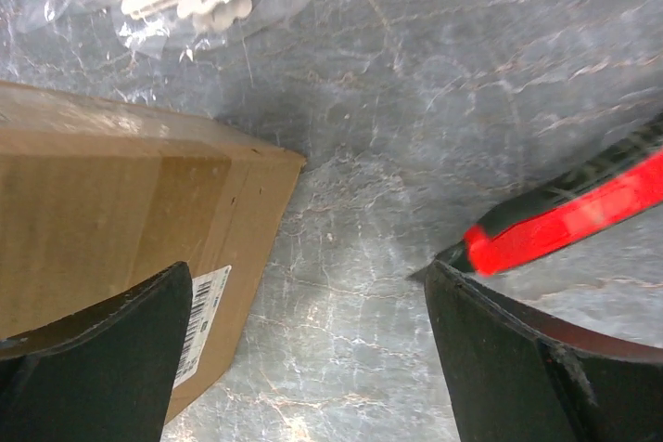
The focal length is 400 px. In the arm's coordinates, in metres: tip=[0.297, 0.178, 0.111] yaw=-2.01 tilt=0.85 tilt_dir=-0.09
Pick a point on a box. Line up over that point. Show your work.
Box: at (87, 189)
Spot straight below the gripper: (371, 235)
Gap right in the image ≈ -0.048 m
Gap up in the image ≈ 0.030 m
Image right, in the arm's axes = (cos(yaw), sin(yaw)) = (cos(-2.01), sin(-2.01)) = (-0.425, -0.905)
Image up, in the arm's axes = (-sin(yaw), cos(yaw)) = (0.905, -0.425)
Move = gap right · image right + gap up · image up = -0.048 · (-0.425, -0.905) + 0.030 · (0.905, -0.425) = (0.048, 0.031) m
New position = tip + move = (0.297, 0.178) + (0.048, 0.031) = (0.345, 0.209) m
Length of the move = √(0.048² + 0.031²) = 0.057 m
Lined up before the move (within 0.02 m)? 0.057 ≥ 0.02, so no
